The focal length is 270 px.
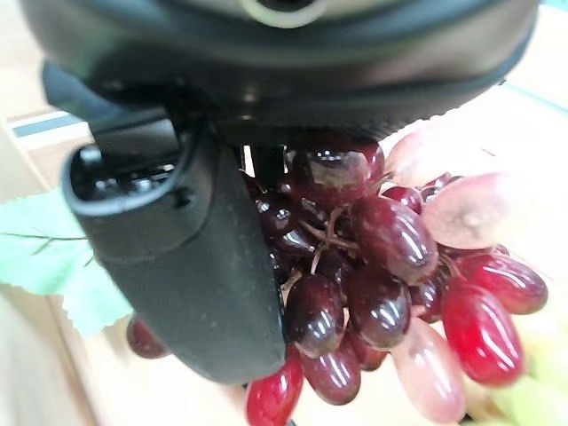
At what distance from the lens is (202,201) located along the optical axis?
53mm

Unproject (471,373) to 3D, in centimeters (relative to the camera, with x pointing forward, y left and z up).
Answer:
(8.6, -6.1, -5.0)

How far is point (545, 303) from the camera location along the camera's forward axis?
0.088 m

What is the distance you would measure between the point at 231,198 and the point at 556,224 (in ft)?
0.924

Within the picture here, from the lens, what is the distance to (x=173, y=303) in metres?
0.061

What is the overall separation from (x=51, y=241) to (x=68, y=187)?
125 millimetres

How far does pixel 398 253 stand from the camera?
0.076 meters

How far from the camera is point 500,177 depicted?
0.249 ft

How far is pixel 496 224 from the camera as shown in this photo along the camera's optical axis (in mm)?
76

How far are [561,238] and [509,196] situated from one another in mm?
208

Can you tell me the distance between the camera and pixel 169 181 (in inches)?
1.92

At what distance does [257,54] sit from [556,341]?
16.3cm

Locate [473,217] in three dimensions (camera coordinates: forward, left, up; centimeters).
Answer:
(7.9, -5.6, 0.1)

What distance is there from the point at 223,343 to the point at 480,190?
0.085m

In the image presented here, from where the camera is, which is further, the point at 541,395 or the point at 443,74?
the point at 541,395

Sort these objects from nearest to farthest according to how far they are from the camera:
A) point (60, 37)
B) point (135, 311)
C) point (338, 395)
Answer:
point (60, 37)
point (135, 311)
point (338, 395)

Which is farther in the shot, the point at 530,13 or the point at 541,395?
the point at 541,395

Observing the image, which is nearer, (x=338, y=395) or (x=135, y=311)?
(x=135, y=311)

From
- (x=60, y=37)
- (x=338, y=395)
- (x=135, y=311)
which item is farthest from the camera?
(x=338, y=395)

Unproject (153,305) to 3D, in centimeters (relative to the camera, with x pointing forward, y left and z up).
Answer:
(6.0, 2.9, -1.9)

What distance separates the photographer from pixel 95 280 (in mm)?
117

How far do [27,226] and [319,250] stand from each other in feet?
0.519

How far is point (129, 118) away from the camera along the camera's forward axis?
1.95 inches
